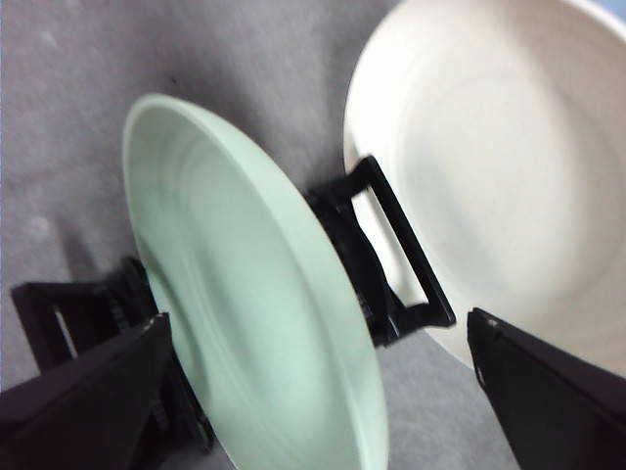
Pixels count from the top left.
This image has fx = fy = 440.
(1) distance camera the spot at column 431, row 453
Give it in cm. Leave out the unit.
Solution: 31
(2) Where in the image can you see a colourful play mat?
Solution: No colourful play mat visible.
